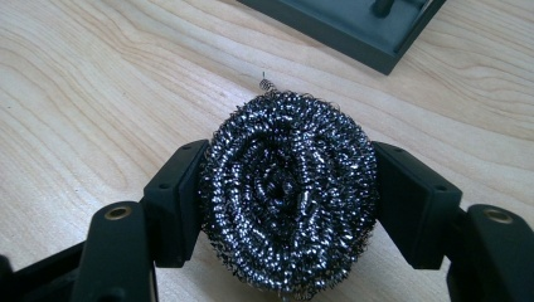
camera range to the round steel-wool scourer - 82 millimetres
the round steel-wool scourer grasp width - 53 millimetres
